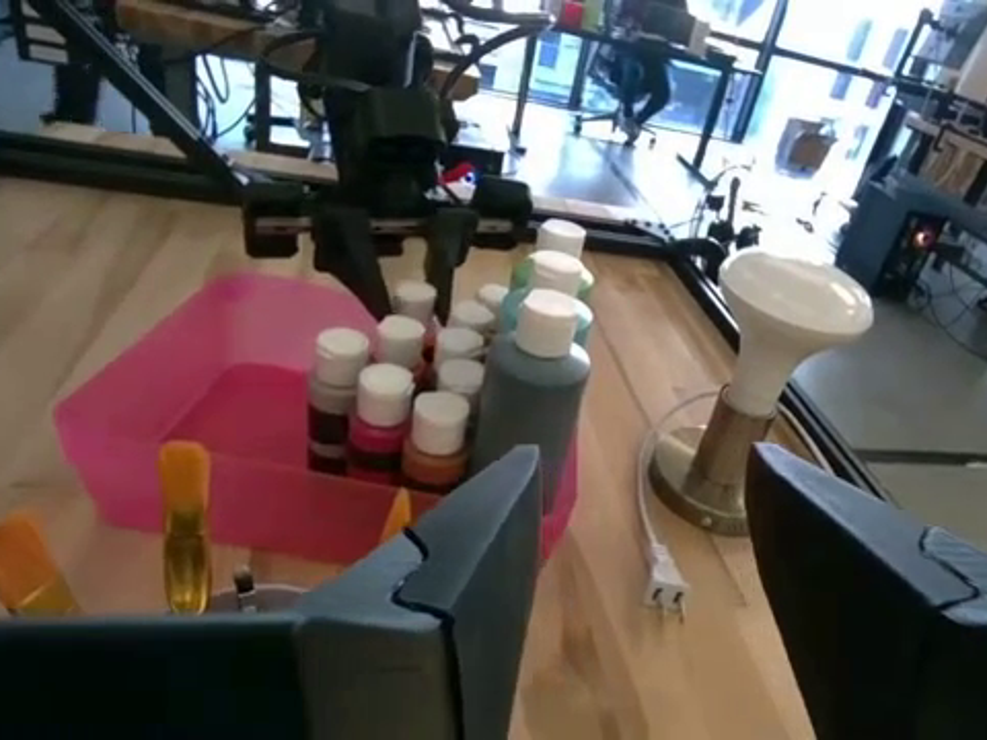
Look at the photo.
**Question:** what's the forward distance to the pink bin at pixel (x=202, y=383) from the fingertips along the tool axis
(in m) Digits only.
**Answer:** 0.31

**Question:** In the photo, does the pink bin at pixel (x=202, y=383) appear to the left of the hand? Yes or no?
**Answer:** yes

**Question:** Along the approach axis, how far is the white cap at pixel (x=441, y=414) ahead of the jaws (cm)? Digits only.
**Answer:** 20

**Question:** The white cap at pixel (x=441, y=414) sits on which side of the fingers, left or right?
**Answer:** left

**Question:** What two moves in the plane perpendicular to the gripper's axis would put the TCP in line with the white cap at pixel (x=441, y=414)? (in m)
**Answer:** left 0.08; down 0.08

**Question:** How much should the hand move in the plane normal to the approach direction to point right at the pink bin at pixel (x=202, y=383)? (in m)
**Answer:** left 0.27; down 0.11

